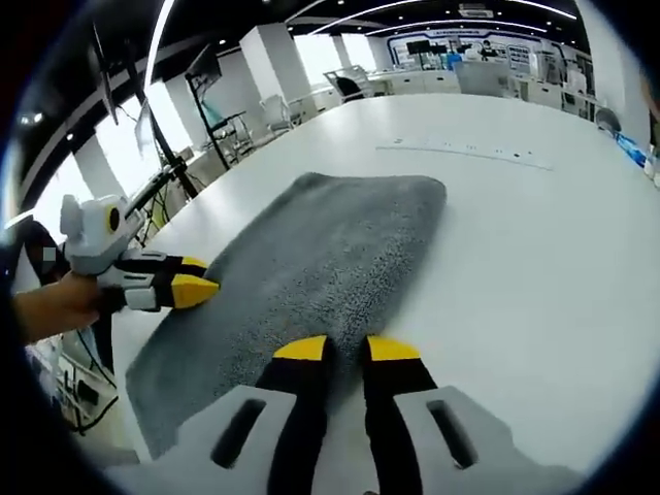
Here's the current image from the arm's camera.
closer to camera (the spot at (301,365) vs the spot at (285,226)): the spot at (301,365)
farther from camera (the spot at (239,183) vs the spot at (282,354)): the spot at (239,183)
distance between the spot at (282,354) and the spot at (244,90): 514.0 centimetres
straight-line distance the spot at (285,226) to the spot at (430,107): 55.0 centimetres
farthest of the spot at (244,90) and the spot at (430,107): the spot at (244,90)
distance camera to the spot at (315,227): 18.9 centimetres
